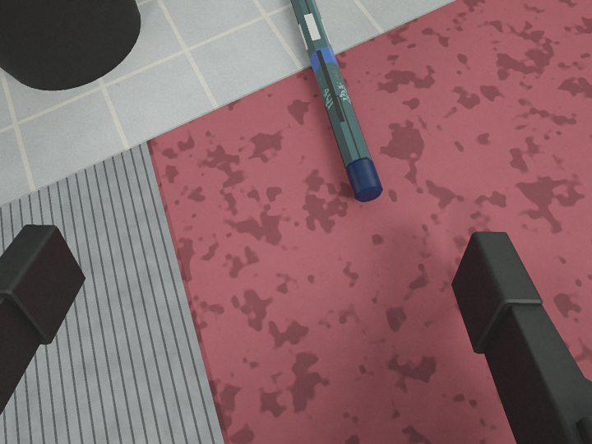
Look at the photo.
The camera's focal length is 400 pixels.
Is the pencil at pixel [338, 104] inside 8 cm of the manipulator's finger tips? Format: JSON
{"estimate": true}

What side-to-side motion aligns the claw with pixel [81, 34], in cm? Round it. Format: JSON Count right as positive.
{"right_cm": -7}

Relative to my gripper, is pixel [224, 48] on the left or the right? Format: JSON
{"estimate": "left"}

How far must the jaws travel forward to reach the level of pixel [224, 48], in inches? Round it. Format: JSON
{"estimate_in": 3}

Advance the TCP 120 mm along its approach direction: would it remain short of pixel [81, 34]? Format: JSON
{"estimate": false}

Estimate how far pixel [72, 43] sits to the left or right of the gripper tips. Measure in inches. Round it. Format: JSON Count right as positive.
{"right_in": -3}

